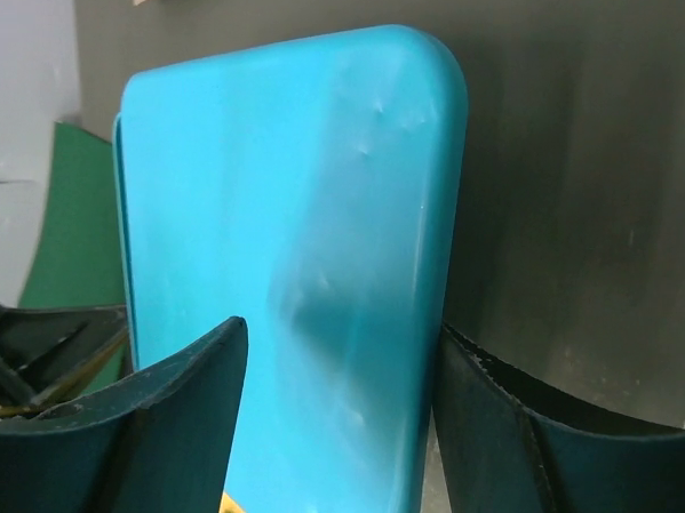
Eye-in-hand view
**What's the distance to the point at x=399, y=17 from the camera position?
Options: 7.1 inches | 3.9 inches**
7.1 inches

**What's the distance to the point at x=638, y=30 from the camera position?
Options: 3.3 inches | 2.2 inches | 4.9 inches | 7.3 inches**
4.9 inches

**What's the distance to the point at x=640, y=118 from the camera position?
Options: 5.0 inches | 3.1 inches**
5.0 inches

